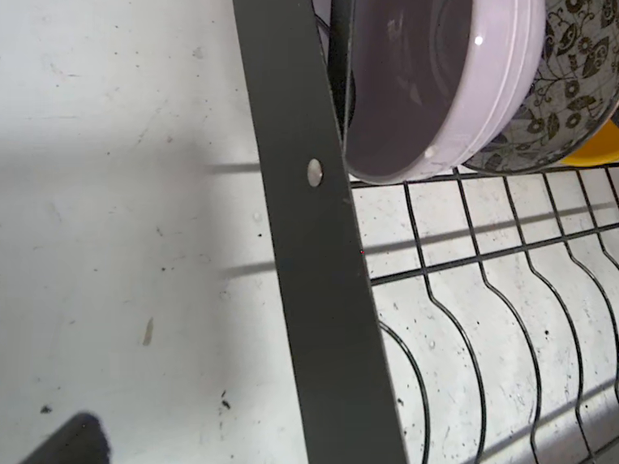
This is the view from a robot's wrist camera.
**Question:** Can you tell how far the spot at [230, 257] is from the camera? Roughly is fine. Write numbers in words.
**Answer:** Twenty-two centimetres.

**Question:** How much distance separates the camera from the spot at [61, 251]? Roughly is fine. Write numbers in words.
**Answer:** Nineteen centimetres.

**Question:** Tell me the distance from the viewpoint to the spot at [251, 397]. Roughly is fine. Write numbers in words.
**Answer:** Twenty-one centimetres.

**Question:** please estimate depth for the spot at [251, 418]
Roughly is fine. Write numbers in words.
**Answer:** Twenty-one centimetres.

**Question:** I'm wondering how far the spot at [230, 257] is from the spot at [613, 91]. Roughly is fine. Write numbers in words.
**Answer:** Seventeen centimetres.

